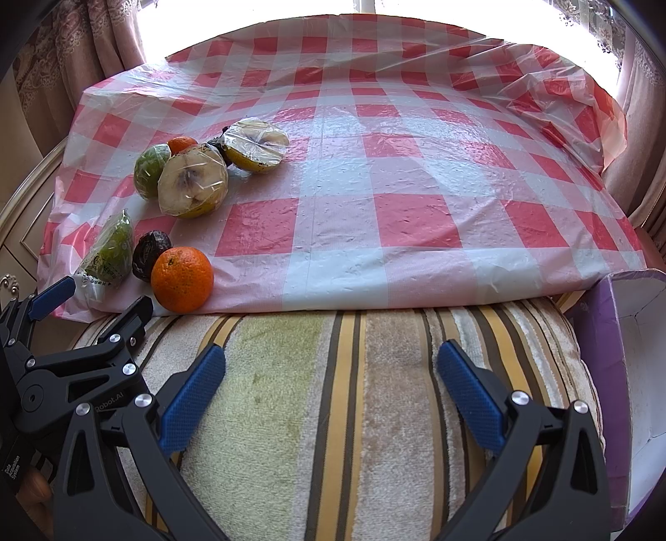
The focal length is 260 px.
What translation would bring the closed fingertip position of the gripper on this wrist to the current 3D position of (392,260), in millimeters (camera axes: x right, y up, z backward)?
(35, 45, -21)

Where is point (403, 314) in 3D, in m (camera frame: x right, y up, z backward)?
(0.038, -0.021, -0.133)

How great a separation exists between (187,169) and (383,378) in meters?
0.20

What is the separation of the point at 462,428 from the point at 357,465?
1.70 inches

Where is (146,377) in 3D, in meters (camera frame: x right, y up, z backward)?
(-0.097, -0.054, -0.100)

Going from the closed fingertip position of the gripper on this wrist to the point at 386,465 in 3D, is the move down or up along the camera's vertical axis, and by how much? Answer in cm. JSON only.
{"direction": "down", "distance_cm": 3.1}

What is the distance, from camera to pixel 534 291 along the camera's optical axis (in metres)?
0.13

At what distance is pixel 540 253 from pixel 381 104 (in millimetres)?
298

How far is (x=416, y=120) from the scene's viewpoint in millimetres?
273

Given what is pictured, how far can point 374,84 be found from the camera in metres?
0.39

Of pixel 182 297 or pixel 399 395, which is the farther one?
pixel 182 297

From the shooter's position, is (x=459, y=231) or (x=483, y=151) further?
(x=483, y=151)

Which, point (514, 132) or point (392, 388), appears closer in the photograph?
point (392, 388)

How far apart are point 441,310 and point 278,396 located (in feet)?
0.32

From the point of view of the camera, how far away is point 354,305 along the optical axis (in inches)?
5.39

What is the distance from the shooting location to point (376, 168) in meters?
0.21

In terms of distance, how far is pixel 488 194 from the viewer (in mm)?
185

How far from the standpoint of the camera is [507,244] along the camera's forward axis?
0.505ft

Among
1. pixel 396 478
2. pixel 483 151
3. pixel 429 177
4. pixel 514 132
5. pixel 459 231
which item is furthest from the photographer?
pixel 514 132

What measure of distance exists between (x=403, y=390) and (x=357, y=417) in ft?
0.07

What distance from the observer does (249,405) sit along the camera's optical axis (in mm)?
91

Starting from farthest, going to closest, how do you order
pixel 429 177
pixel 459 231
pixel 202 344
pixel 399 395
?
pixel 429 177
pixel 459 231
pixel 202 344
pixel 399 395

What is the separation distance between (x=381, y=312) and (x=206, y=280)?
99mm

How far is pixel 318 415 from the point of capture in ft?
0.29

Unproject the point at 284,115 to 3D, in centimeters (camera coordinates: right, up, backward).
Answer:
(-6.7, 22.2, -30.5)

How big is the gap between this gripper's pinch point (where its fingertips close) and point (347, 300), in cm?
2.5

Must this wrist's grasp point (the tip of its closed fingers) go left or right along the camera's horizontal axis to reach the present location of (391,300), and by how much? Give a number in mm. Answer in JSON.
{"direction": "right", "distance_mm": 31}
